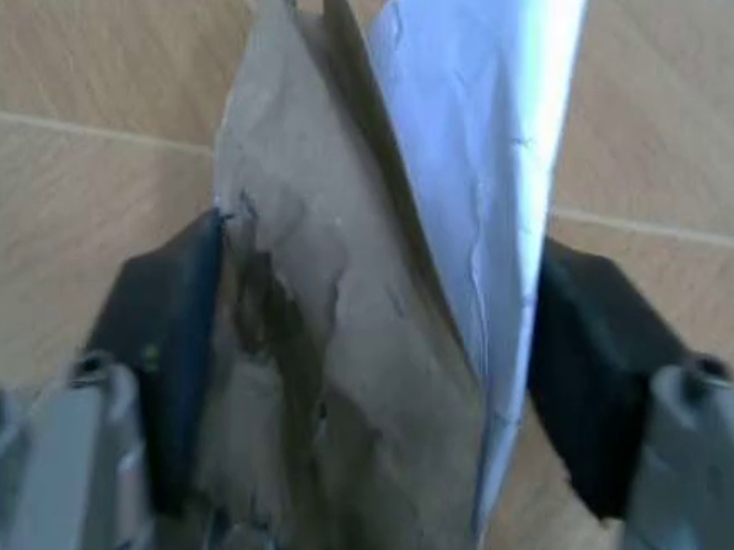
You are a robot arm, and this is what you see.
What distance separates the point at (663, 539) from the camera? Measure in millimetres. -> 90 millimetres.
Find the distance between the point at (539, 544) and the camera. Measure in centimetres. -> 13.7 centimetres.
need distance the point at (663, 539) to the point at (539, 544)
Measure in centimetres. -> 5.1 centimetres.
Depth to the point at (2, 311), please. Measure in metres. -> 0.142 metres.
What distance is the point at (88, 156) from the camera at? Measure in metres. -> 0.156 metres.
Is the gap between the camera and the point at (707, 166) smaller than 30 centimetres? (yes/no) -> Yes.
